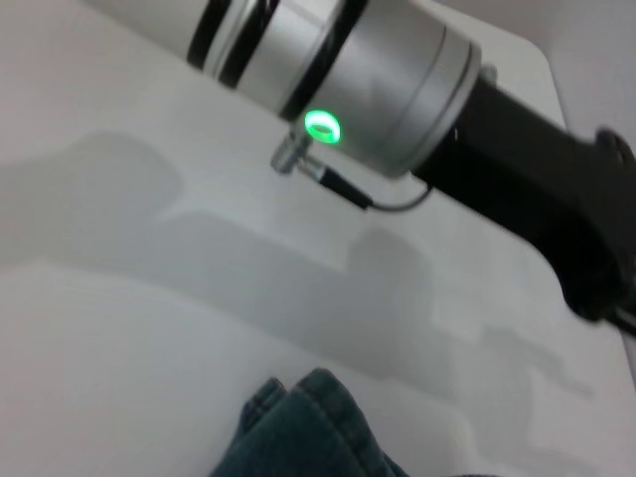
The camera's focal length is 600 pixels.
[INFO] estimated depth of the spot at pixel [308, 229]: 38.6 cm
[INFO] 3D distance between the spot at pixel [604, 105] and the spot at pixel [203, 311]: 40.0 cm
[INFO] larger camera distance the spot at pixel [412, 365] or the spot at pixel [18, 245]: The spot at pixel [412, 365]
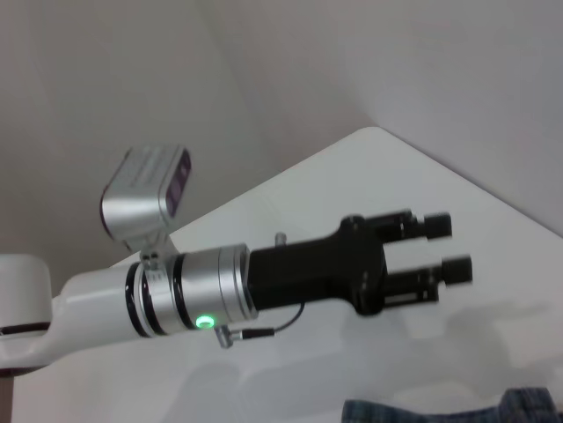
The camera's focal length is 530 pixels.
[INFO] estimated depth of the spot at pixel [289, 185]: 76.6 cm
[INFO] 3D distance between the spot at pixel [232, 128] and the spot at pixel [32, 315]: 108.9 cm
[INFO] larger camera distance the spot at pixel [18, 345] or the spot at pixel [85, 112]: The spot at pixel [85, 112]
